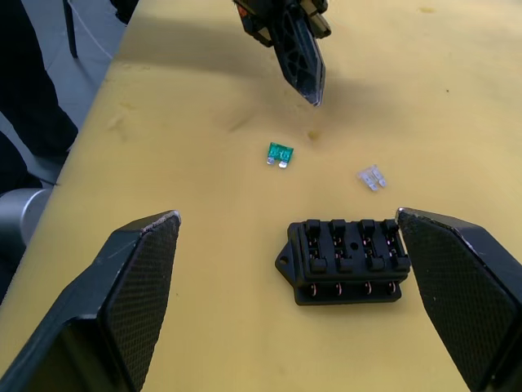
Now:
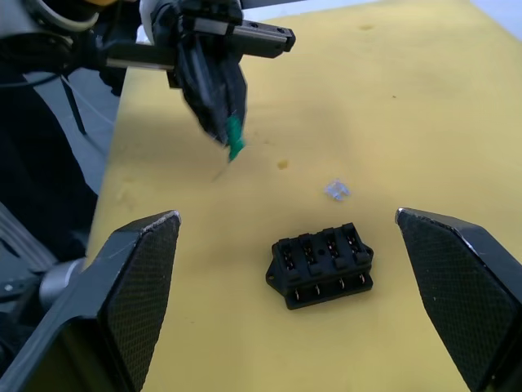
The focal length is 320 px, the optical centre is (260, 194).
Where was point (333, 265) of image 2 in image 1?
[368, 264]
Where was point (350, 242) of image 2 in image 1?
[388, 243]
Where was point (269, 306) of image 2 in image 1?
[275, 296]
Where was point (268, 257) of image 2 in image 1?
[283, 238]
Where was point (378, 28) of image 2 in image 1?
[436, 15]
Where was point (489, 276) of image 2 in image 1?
on the gripper
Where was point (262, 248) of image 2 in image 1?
[276, 225]
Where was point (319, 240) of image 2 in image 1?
[353, 231]
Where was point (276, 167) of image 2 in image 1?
[306, 136]
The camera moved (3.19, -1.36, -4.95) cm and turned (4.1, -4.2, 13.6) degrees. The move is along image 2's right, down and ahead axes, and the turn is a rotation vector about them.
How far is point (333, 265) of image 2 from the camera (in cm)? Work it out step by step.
Same point in image 1: (368, 264)
Lens distortion: small
Without the rotation = (368, 264) rotated by (-4.1, 4.2, -13.6) degrees = (414, 259)
Disparity in x = 414 - 333 = 81 px
Pixels from centre = 414 - 260 = 154 px
Depth = (focal length × move right - pixels from centre × move ahead) / disparity = (320 × 3.19 - 154 × (-4.95)) / 81 = (1020.8 - (-762.3)) / 81 = 1783.1 / 81 = 22.0 cm
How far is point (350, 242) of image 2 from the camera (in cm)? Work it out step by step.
Same point in image 1: (388, 243)
Lens distortion: small
Without the rotation = (388, 243) rotated by (-4.1, 4.2, -13.6) degrees = (429, 233)
Disparity in x = 429 - 350 = 79 px
Pixels from centre = 429 - 260 = 169 px
Depth = (focal length × move right - pixels from centre × move ahead) / disparity = (320 × 3.19 - 169 × (-4.95)) / 79 = (1020.8 - (-836.55)) / 79 = 1857.35 / 79 = 23.5 cm
